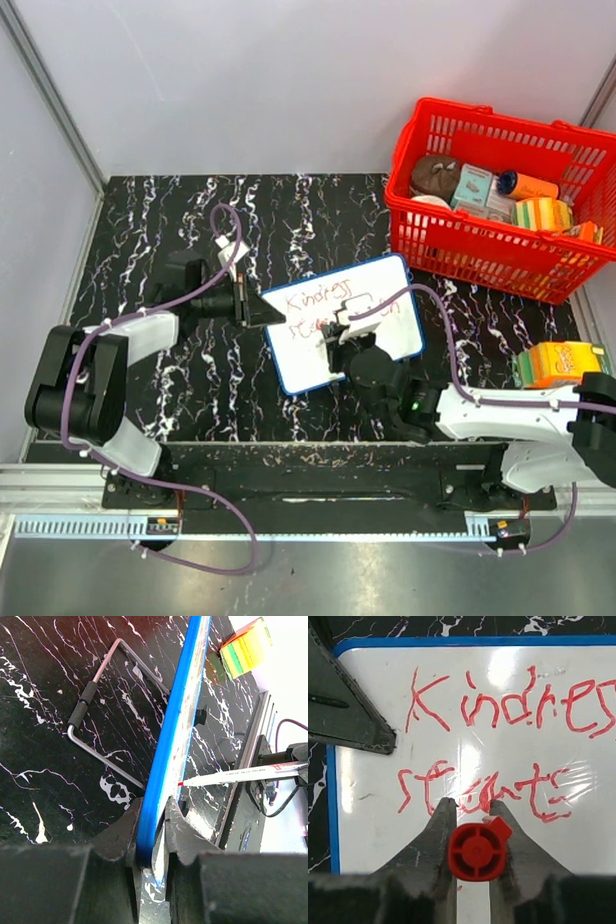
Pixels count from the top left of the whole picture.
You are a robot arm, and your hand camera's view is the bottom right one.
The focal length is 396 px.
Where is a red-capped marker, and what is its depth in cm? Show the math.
Location: (477, 853)
Edges: (480, 822), (480, 881)
Apparent size = 881 - 822 = 59 px
Actual size ≈ 1.4 cm
Distance from the camera = focal length * actual size / apparent size = 396 * 1.4 / 59 = 9.4 cm
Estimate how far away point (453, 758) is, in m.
0.235
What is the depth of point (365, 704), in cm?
22.8
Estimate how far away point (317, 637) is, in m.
0.211
